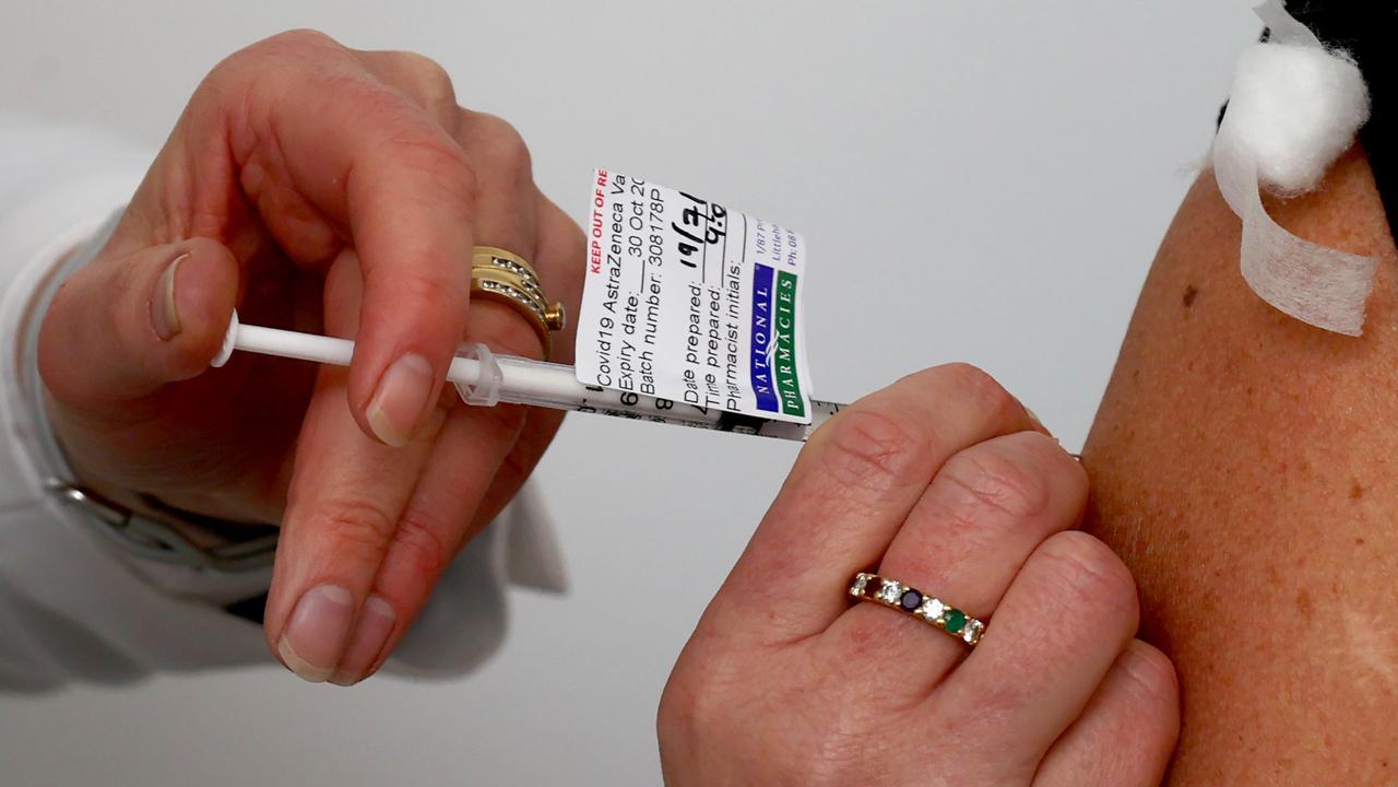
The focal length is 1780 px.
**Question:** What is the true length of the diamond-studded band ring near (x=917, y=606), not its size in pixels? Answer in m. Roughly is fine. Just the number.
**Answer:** 0.02

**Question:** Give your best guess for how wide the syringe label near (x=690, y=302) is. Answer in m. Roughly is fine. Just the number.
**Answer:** 0.04

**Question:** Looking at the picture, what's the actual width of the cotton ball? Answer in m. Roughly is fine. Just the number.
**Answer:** 0.02

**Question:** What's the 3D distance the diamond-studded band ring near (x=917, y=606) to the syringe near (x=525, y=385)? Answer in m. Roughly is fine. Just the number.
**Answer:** 0.07

